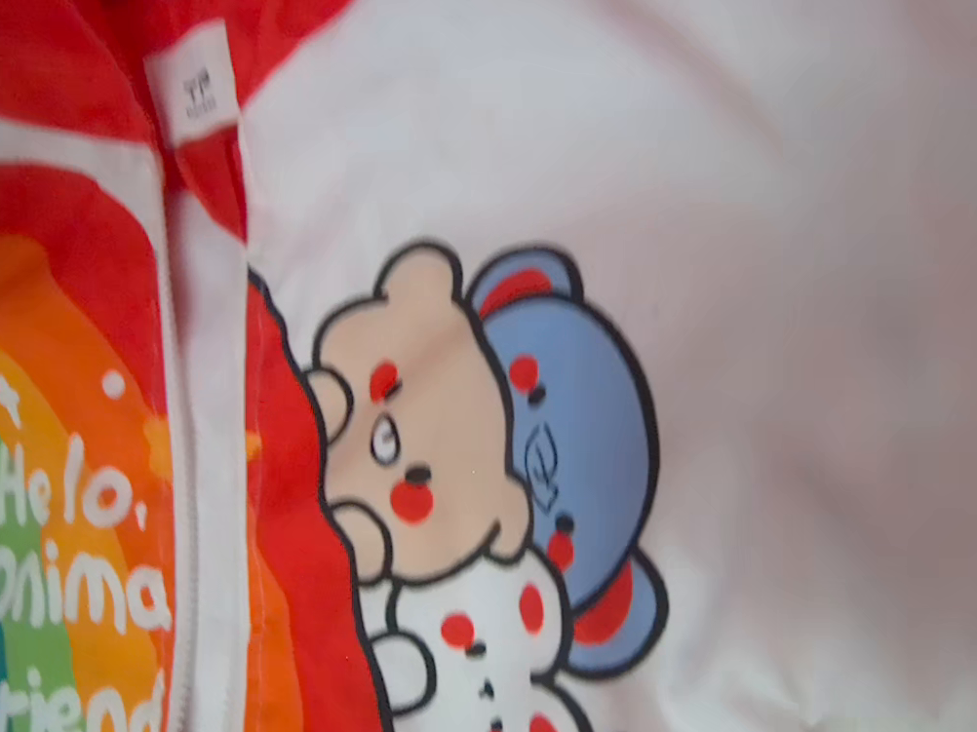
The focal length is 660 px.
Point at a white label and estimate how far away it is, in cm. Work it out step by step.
Pixel: (190, 69)
Opposite edges: (182, 38), (209, 133)
Size in pixels = √((209 − 182)² + (133 − 38)²) = 99 px
Actual size ≈ 3.5 cm
Distance from the camera = focal length × actual size / size in pixels = 660 × 3.5 / 99 = 23.3 cm
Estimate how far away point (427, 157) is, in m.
0.186
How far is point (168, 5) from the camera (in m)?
0.230
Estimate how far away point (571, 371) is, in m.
0.171
